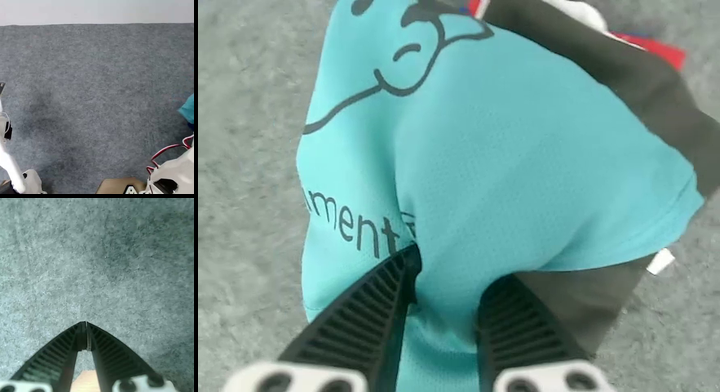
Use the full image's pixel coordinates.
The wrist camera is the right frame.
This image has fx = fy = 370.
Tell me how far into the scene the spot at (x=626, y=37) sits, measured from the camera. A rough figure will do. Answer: 262 mm or so.
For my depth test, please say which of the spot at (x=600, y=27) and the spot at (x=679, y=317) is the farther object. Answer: It's the spot at (x=679, y=317).
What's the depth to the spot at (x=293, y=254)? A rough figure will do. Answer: Close to 269 mm.
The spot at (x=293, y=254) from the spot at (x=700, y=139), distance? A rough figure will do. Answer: The distance is about 267 mm.
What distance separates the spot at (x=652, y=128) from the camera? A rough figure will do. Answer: I'd say 189 mm.
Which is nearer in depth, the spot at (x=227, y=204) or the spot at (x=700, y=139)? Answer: The spot at (x=700, y=139) is closer to the camera.
